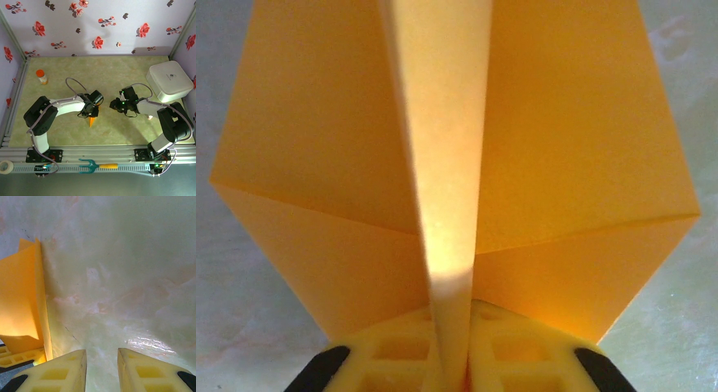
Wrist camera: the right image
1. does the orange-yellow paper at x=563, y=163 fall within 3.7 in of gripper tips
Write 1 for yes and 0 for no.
1
